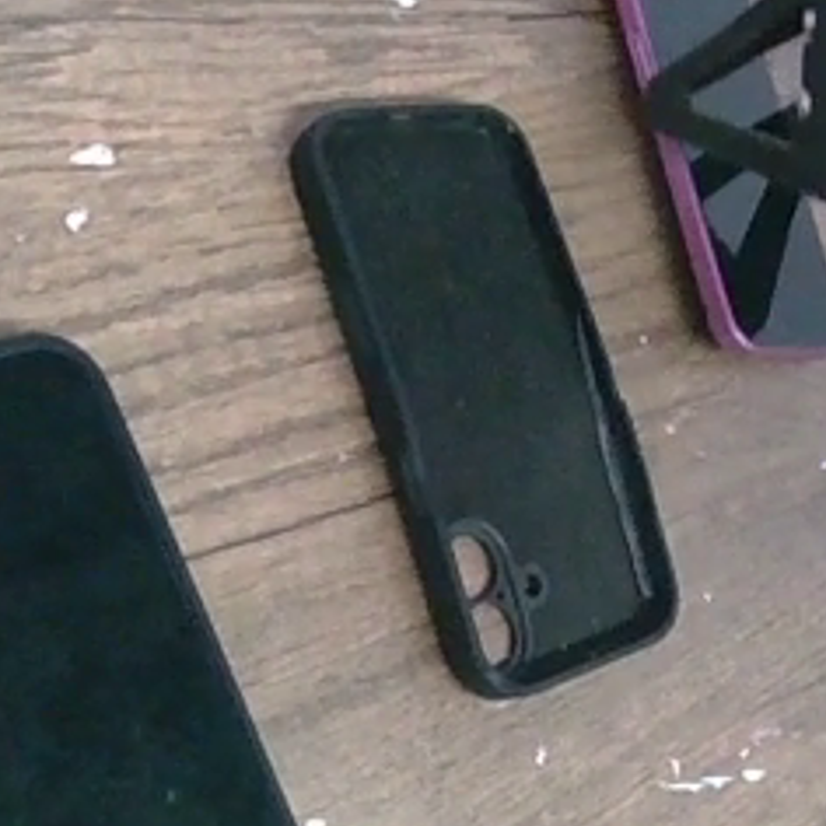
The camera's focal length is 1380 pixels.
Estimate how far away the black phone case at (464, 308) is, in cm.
35.3
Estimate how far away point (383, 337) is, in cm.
33.2
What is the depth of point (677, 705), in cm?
37.6
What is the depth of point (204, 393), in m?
0.31
